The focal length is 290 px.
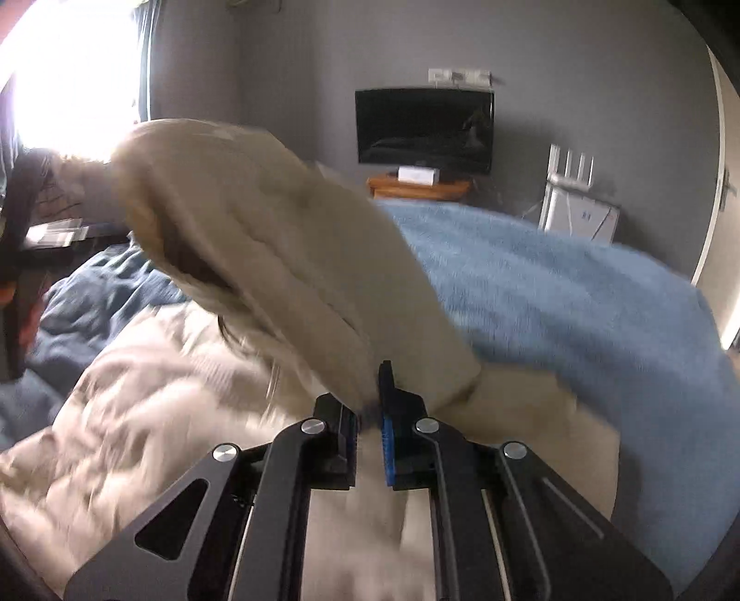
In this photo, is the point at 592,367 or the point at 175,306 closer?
the point at 592,367

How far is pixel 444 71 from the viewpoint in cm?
110.9

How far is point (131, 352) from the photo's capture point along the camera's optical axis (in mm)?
224

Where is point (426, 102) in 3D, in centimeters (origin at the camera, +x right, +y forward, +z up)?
(26.9, 110.6, 95.6)

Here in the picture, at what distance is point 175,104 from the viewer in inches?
45.98

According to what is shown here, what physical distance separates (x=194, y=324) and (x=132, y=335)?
8.5 centimetres

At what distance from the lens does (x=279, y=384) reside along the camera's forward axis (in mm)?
192

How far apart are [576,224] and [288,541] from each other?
1439mm

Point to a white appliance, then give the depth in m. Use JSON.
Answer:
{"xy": [578, 208], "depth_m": 0.992}

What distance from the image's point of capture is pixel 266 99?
1547 millimetres

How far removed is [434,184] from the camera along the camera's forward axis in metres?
1.18

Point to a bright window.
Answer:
(70, 79)

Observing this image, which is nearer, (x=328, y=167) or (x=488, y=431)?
(x=488, y=431)

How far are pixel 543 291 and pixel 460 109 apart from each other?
1.17 meters

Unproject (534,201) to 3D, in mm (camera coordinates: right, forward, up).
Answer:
(842, 1227, 522)

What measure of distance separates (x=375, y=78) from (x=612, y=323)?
167.0 cm

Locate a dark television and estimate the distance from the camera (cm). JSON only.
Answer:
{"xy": [426, 125], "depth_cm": 118.0}

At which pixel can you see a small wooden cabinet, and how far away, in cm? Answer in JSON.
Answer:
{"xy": [416, 187], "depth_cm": 118.5}

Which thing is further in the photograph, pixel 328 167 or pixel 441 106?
pixel 328 167

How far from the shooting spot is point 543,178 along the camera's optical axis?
3.768ft

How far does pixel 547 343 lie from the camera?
26.4 centimetres
